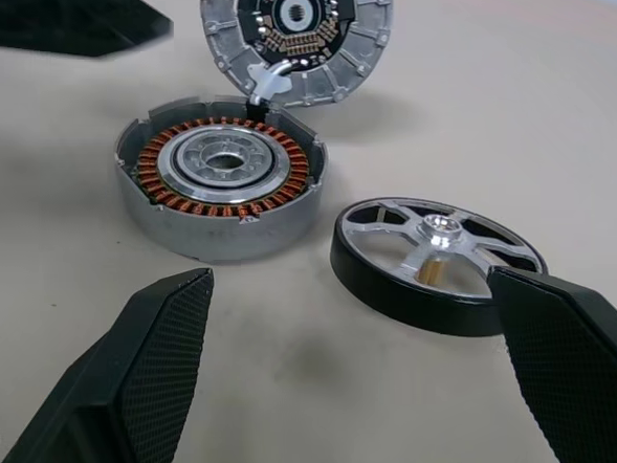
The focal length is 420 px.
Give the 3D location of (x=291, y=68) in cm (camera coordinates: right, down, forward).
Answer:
(-0.8, -8.2, 20.8)

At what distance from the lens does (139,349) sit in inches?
2.48

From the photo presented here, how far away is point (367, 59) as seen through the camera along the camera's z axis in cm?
21.0

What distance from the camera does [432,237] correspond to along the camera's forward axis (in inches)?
6.49

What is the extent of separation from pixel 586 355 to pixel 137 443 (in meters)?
0.072

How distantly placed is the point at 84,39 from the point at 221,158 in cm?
7.3

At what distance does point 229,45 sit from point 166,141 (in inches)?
2.29

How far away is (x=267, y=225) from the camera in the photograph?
0.543 ft

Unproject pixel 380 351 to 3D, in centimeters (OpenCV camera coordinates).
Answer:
(2.7, 4.5, 15.3)

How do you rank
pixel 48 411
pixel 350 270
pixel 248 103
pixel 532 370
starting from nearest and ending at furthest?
pixel 48 411
pixel 532 370
pixel 350 270
pixel 248 103

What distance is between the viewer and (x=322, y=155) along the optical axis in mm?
196

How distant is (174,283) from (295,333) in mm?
81

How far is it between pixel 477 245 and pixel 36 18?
171 mm

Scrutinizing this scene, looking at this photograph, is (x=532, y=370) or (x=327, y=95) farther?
(x=327, y=95)

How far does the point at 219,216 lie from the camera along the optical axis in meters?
0.166

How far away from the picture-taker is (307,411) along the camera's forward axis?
133 mm

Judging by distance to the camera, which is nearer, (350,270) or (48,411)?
(48,411)

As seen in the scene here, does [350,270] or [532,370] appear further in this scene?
[350,270]

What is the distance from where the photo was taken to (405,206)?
0.185 meters

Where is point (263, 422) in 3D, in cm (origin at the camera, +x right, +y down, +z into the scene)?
(-1.4, 6.0, 12.7)

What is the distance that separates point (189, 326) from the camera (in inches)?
3.35

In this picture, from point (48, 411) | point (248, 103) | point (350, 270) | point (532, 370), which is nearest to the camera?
point (48, 411)

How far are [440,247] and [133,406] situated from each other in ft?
0.425
